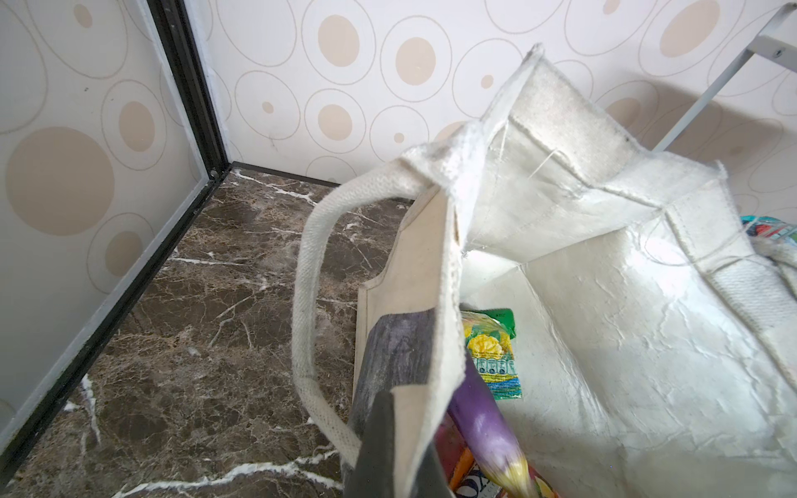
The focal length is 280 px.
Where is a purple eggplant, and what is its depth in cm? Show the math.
Pixel: (474, 412)
Edge pixels: (466, 442), (505, 421)
Size in the image = √((505 - 466)² + (442 - 421)²) = 44 px
Physical size ≈ 3.0 cm
Depth = focal length × physical size / size in the image = 280 × 3.0 / 44 = 19.1 cm
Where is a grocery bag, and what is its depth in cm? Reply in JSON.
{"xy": [568, 227], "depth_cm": 20.4}
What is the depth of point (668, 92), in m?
0.41
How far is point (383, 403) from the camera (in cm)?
7.7
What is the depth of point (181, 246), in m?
0.39
